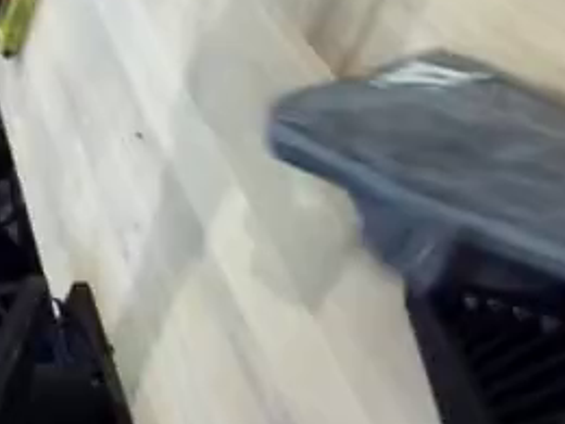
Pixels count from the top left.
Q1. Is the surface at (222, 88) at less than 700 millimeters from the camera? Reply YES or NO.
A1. YES

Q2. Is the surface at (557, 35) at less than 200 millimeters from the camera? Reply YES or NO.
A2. NO

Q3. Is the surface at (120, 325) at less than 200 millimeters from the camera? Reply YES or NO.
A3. NO

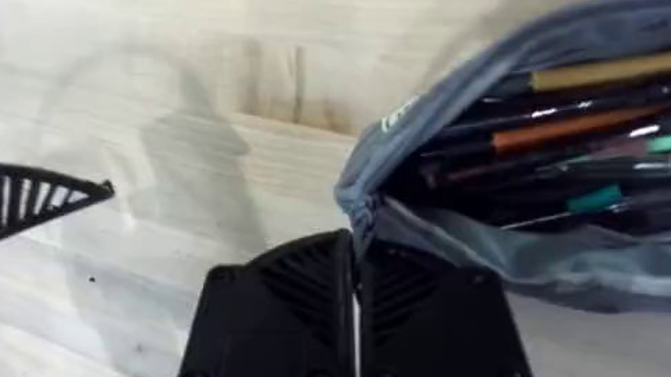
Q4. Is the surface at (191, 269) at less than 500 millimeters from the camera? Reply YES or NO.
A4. YES

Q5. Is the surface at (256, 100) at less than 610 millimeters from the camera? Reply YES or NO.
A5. YES

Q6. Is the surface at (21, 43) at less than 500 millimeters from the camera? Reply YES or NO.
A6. YES

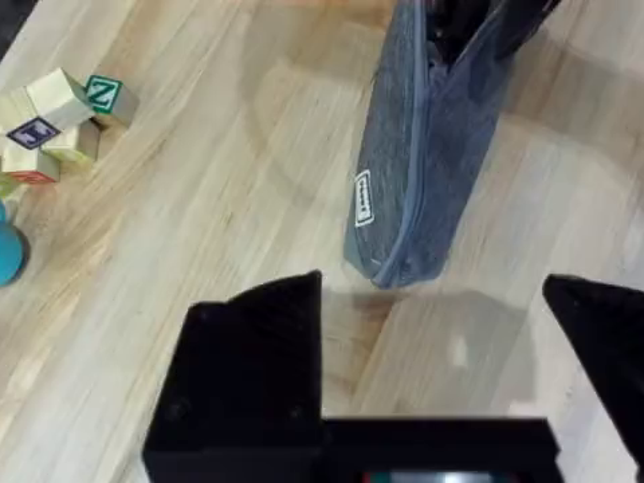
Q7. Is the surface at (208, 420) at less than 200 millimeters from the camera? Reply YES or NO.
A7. YES

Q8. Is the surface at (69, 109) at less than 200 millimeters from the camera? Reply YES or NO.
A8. NO

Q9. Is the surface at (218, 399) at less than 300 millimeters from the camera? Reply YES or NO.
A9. YES

